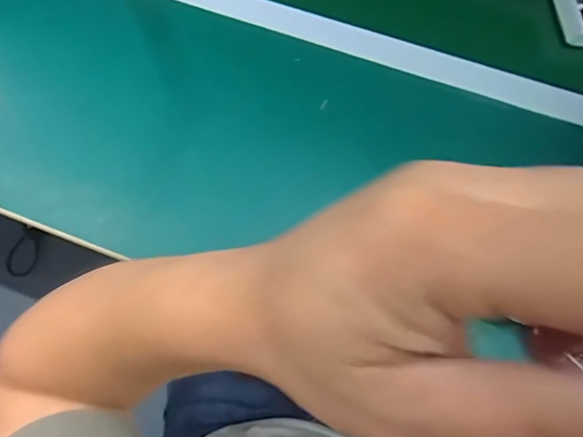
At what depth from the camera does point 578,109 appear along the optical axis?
0.539m

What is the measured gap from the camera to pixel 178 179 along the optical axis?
661mm

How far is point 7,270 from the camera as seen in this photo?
1.022 metres

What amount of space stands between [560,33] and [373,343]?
614mm

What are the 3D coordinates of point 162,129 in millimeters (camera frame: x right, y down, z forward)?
(-207, -139, 629)

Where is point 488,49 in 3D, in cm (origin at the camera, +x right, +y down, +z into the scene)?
(31.3, -28.7, 78.6)

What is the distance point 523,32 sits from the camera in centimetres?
65.4

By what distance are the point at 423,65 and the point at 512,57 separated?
28.7cm

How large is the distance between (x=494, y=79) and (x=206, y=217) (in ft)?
1.395

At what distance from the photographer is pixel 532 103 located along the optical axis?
0.546 meters

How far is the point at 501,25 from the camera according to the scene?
0.695 meters

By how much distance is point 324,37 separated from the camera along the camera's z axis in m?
0.524

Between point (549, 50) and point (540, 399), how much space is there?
25.87 inches

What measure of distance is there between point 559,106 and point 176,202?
1.685 feet

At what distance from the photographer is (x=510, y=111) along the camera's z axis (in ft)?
1.682

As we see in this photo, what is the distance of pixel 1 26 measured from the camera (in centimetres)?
54.3

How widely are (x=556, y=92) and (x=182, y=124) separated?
1.499 ft

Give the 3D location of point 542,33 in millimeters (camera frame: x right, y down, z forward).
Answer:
(310, -243, 620)
